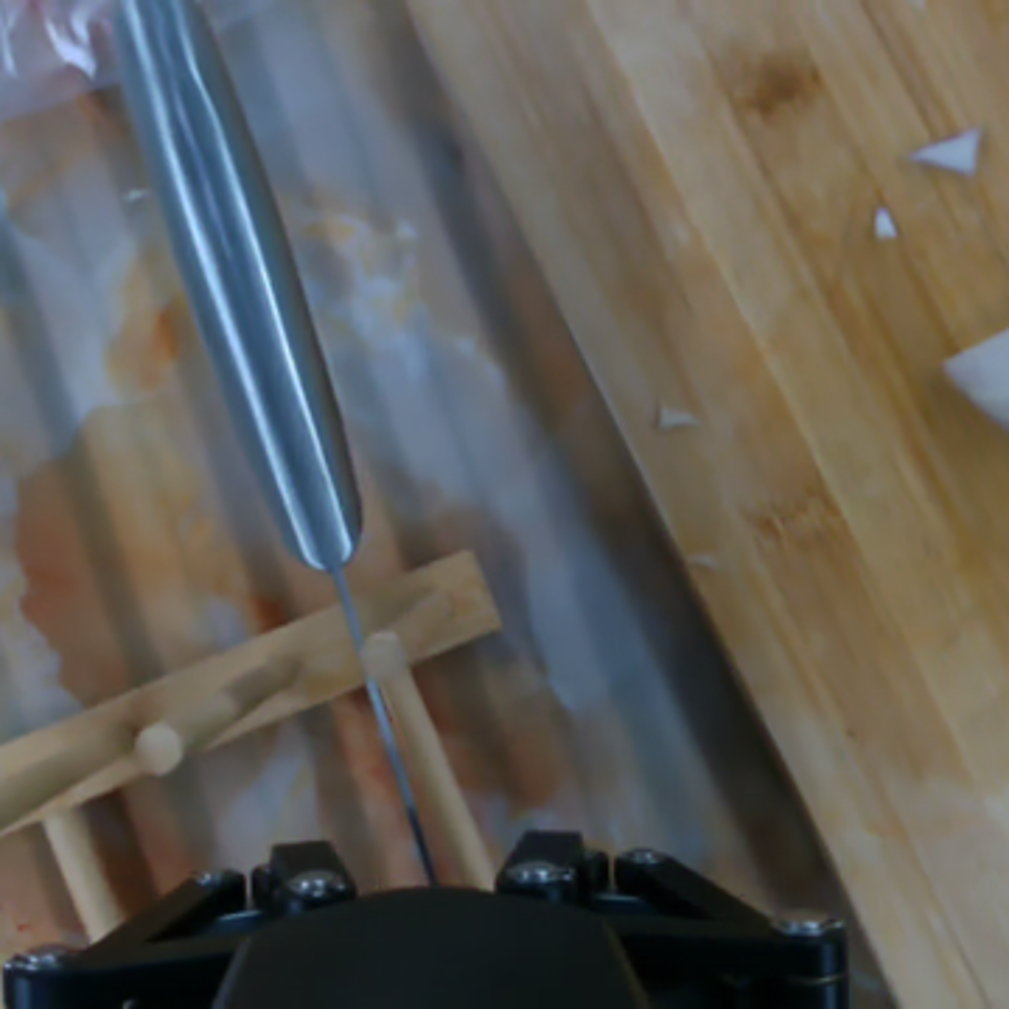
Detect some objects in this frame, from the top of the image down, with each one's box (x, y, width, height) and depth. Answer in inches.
- metal knife: [115, 0, 322, 886], 9.2 in
- onion piece: [911, 129, 73, 48], 11.7 in

